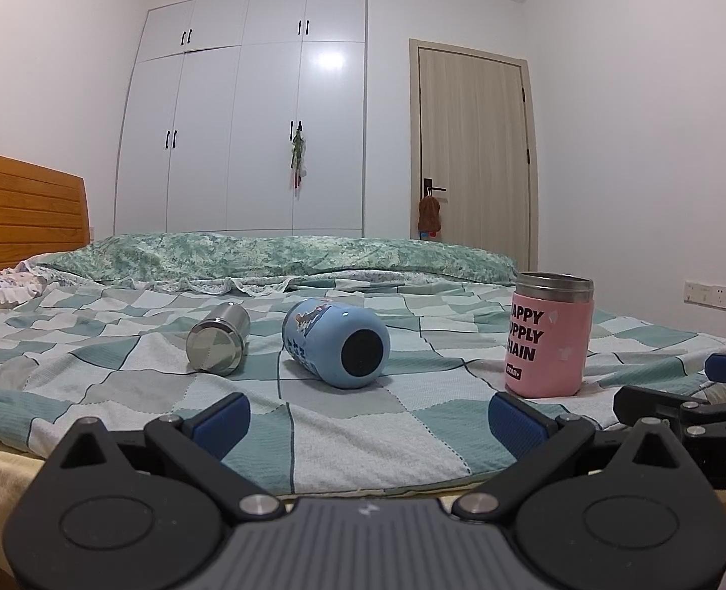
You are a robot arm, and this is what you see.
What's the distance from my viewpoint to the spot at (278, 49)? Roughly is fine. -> 213 cm
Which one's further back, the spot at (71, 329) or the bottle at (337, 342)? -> the spot at (71, 329)
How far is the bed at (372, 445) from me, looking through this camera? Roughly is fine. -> 22 cm
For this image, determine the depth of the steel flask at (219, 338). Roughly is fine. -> 38 cm
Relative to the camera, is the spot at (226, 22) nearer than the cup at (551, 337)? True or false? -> false
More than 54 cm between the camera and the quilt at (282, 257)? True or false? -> true
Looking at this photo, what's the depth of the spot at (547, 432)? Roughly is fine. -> 9 cm
